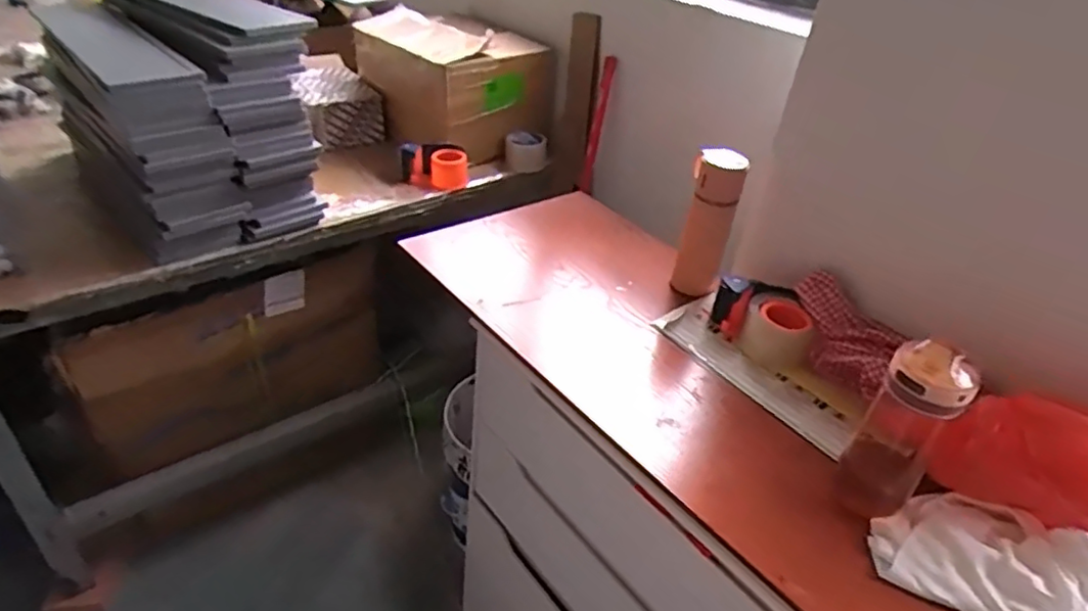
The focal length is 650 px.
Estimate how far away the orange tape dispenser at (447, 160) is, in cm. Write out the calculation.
Edge pixels: (401, 167), (467, 167)
Physical size ≈ 13.7 cm
Apparent size = 467 - 401 = 66 px
Distance = focal length · physical size / apparent size = 650 · 13.7 / 66 = 134.9 cm
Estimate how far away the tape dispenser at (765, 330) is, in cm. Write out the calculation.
Edge pixels: (717, 327), (815, 327)
Physical size ≈ 13.8 cm
Apparent size = 815 - 717 = 98 px
Distance = focal length · physical size / apparent size = 650 · 13.8 / 98 = 91.5 cm
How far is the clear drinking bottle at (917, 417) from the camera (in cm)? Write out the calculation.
Edge pixels: (953, 348), (849, 510)
Physical size ≈ 19.4 cm
Apparent size = √((953 - 849)² + (510 - 348)²) = 193 px
Distance = focal length · physical size / apparent size = 650 · 19.4 / 193 = 65.3 cm
